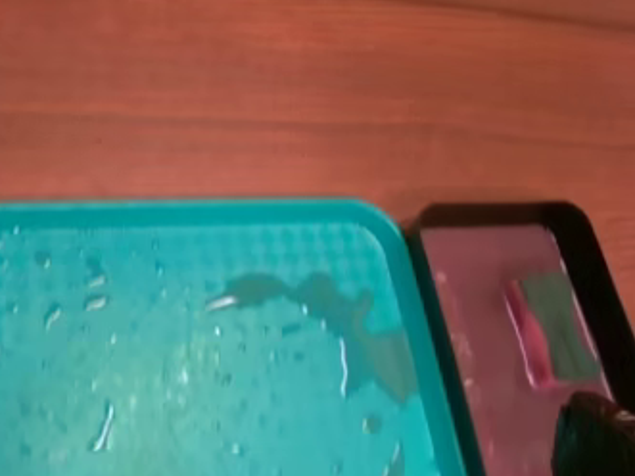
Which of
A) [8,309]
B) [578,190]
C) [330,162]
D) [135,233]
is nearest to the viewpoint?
[8,309]

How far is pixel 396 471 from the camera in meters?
0.47

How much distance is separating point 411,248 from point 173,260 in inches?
7.68

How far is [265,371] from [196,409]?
5.8 cm

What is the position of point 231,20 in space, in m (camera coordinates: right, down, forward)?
(-0.081, -0.205, 0.569)

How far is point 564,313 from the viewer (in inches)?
23.24

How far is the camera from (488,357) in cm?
54.2

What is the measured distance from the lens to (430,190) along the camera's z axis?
0.59 m

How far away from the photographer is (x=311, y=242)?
0.51 m

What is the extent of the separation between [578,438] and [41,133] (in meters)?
0.45

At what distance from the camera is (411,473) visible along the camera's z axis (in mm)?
476

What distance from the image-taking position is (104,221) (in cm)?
44.4

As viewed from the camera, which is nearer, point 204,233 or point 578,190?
point 204,233

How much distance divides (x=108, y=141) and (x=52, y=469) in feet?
0.79

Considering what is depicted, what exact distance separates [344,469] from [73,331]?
8.38 inches

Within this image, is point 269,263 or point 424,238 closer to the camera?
point 269,263

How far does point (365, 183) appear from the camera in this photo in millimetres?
562

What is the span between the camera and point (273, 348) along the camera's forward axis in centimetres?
46.7

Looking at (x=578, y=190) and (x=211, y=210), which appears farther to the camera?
(x=578, y=190)

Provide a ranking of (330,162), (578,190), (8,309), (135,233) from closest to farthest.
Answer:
(8,309) < (135,233) < (330,162) < (578,190)

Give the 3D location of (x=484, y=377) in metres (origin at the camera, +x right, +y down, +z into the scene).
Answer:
(0.135, 0.113, 0.532)

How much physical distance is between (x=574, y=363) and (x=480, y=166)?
0.650 feet

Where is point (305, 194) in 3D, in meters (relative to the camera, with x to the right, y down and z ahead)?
(-0.011, -0.037, 0.532)
